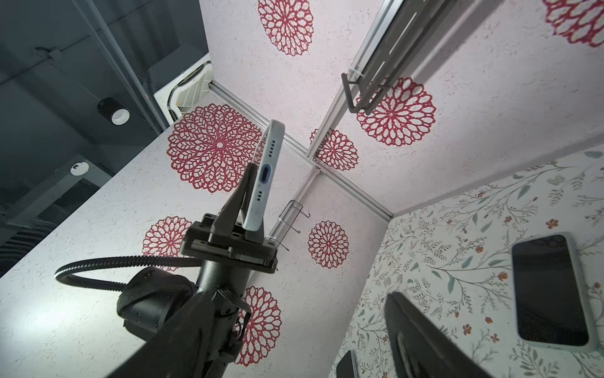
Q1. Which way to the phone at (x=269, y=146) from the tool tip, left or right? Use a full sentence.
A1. The side of the gripper that the phone at (x=269, y=146) is on is the left.

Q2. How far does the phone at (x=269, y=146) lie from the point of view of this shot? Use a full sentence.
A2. In this image, the depth of the phone at (x=269, y=146) is roughly 14.1cm.

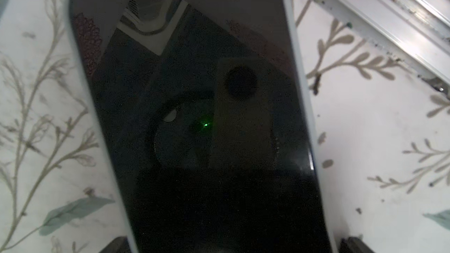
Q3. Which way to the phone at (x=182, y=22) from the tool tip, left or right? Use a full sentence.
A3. The side of the gripper that the phone at (x=182, y=22) is on is the left.

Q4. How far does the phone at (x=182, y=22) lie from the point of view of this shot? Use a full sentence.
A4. In this image, the depth of the phone at (x=182, y=22) is roughly 7.7cm.

